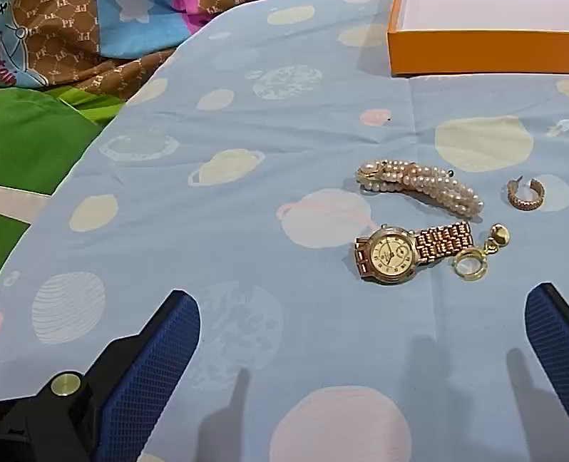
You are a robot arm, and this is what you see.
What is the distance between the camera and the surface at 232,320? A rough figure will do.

18 centimeters

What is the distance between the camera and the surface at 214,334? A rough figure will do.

18 centimeters

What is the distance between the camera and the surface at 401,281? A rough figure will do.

17 centimeters

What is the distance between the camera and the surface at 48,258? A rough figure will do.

24 centimeters

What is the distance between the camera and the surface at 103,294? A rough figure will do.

21 centimeters

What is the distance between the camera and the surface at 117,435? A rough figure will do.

8 centimeters

